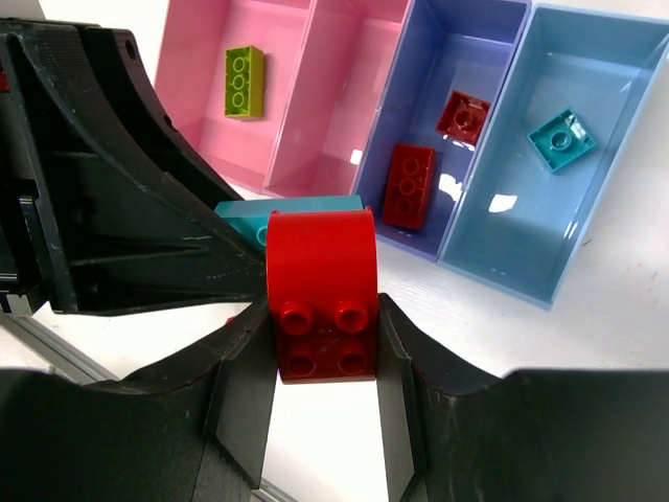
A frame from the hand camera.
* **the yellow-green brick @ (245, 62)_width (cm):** 4
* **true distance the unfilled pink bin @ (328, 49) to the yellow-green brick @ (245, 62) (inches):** 4
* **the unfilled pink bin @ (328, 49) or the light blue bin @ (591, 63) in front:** light blue bin
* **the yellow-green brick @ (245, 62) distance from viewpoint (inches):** 15
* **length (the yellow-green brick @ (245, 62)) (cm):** 6
